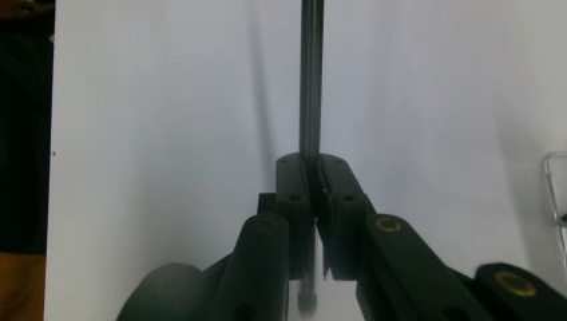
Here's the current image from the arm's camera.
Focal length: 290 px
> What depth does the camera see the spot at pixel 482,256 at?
6.6 inches.
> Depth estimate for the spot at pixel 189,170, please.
7.0 inches.
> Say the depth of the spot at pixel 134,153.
7.0 inches.
